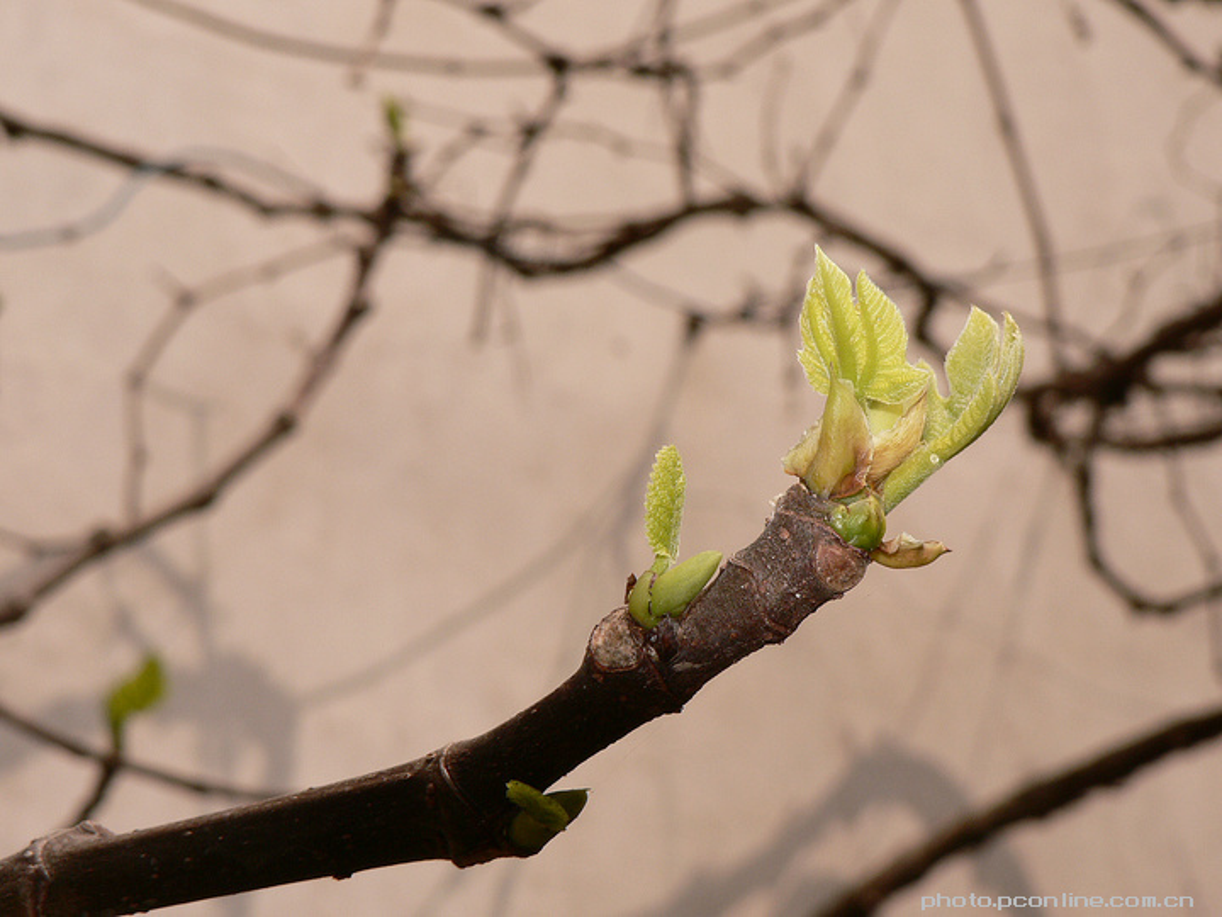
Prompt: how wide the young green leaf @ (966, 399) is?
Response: 0.007 meters

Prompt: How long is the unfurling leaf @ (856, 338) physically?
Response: 0.017 meters

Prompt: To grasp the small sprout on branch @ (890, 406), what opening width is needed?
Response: 0.024 meters

